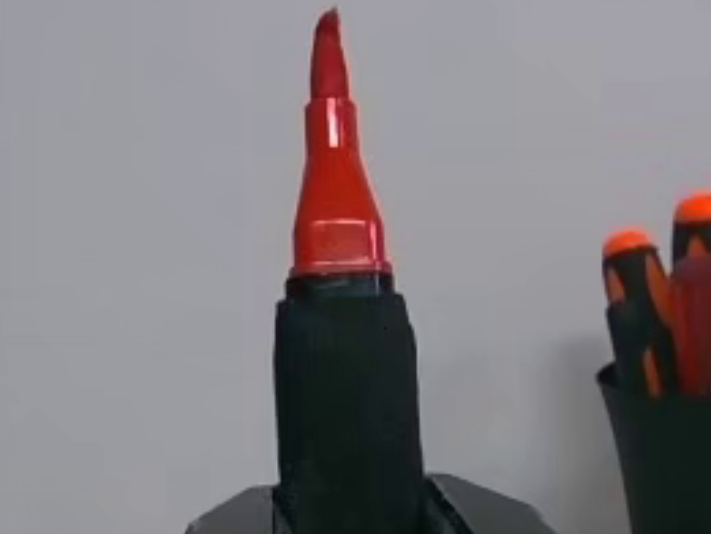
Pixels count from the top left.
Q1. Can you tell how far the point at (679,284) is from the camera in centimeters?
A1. 44.8

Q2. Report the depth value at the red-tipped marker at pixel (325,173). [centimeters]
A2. 10.3

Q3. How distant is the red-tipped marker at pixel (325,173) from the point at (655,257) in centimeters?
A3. 42.5

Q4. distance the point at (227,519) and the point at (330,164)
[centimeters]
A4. 3.6

